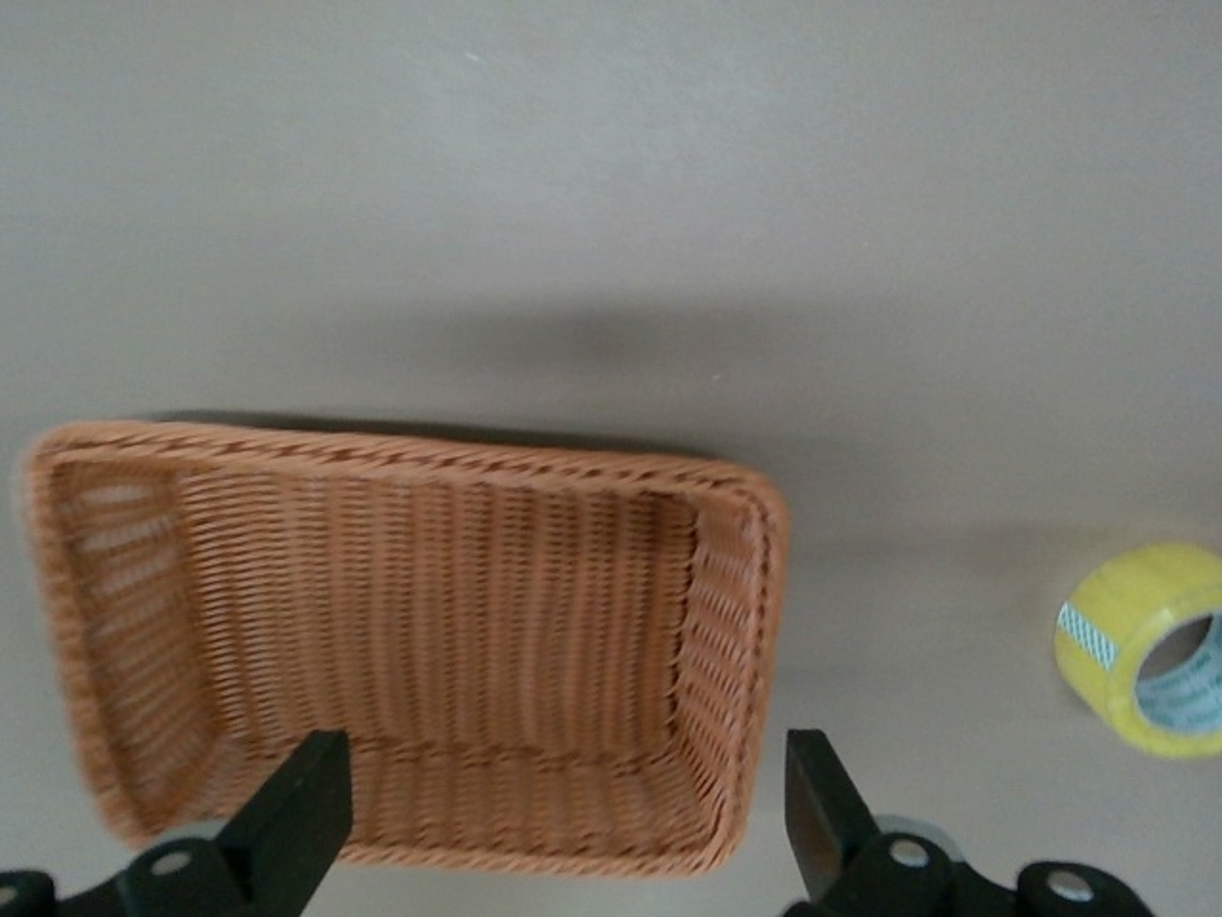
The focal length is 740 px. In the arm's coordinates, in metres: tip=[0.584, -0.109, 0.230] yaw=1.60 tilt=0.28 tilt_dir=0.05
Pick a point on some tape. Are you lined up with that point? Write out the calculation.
Tape: at (1146, 650)
Where the gripper would land: (589, 463)
Offset right in the image ≈ 0.289 m
Offset up in the image ≈ -0.117 m
Image right, in the arm's axes = (cos(yaw), sin(yaw)) = (cos(1.60), sin(1.60)) = (-0.029, 1.000)
Image up, in the arm's axes = (-sin(yaw), cos(yaw)) = (-1.000, -0.029)
Move = offset right × image right + offset up × image up = 0.289 × (-0.029, 1.000) + (-0.117) × (-1.000, -0.029) = (0.109, 0.292) m
Goal = tip + move = (0.584, -0.109) + (0.109, 0.292) = (0.693, 0.183) m
Length of the move = √(0.109² + 0.292²) = 0.312 m
Lined up (within 0.02 m)? 0.312 ≥ 0.02, so no
